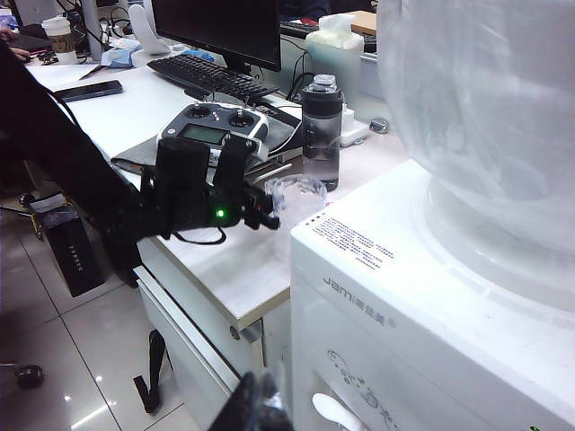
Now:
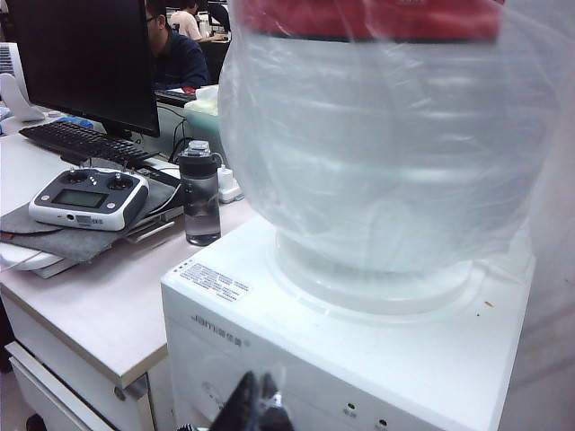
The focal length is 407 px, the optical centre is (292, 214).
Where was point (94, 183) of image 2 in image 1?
[217, 119]
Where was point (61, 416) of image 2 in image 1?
[179, 339]
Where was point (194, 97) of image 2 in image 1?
[316, 27]
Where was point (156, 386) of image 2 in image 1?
[270, 331]
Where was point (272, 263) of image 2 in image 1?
[422, 226]
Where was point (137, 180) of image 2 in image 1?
[258, 118]
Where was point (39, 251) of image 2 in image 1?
hidden
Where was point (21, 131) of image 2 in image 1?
[149, 64]
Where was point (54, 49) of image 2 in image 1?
out of view
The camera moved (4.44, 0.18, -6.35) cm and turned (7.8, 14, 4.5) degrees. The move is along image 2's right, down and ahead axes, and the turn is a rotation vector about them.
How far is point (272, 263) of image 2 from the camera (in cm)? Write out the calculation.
Same point in image 1: (422, 226)
Lens distortion: small
With the camera's turn undone = (422, 226) rotated by (-7.8, -14, -4.5) degrees = (322, 274)
Disparity in x = 322 − 272 = 50 px
Pixels from centre = 322 − 292 = 30 px
Depth = (focal length × move right − pixels from centre × move ahead) / disparity = (407 × 4.44 − 30 × (-6.35)) / 50 = (1807.08 − (-190.5)) / 50 = 1997.58 / 50 = 40.0 cm
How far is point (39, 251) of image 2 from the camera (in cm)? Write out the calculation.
Same point in image 1: hidden, so can't triangulate
Depth by eye ≈ 66.7 cm
